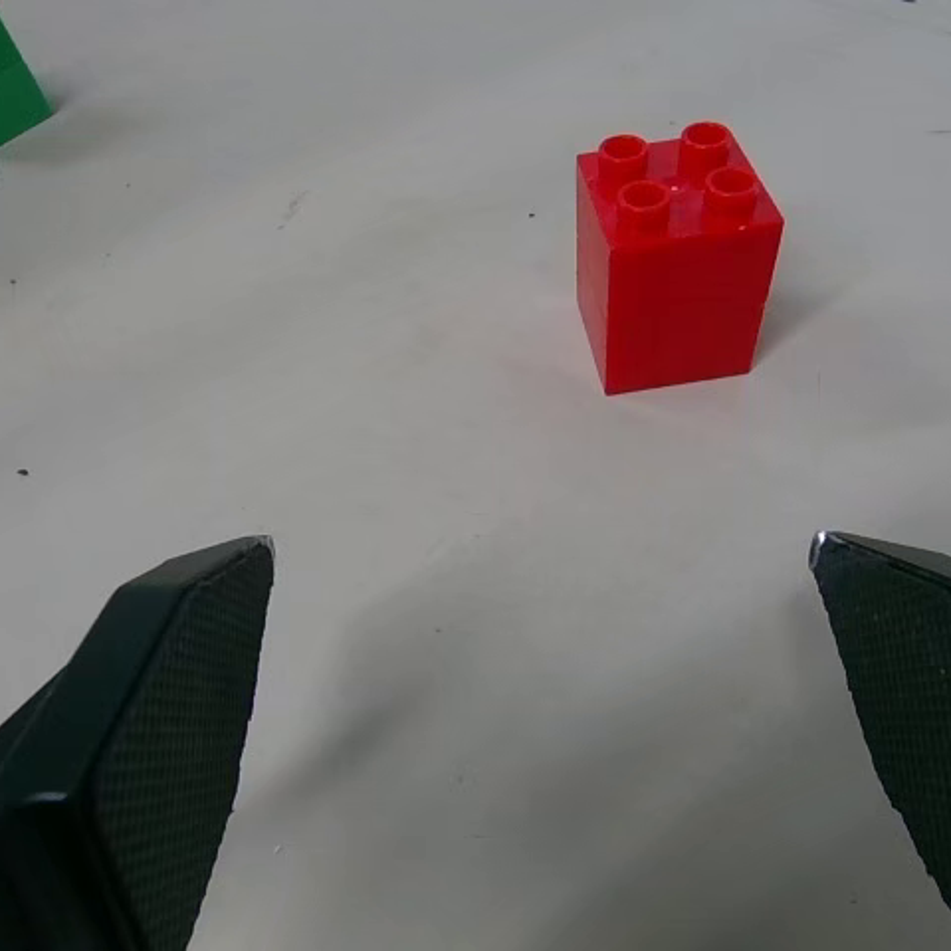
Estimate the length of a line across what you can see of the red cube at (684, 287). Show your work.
Real size ~ 4.7 cm
Edges: (662, 142), (699, 381)
Apparent size = sqrt((699 - 662)**2 + (381 - 142)**2) = 242 px
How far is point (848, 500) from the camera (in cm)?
13.7
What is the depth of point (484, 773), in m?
0.12
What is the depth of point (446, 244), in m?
0.19
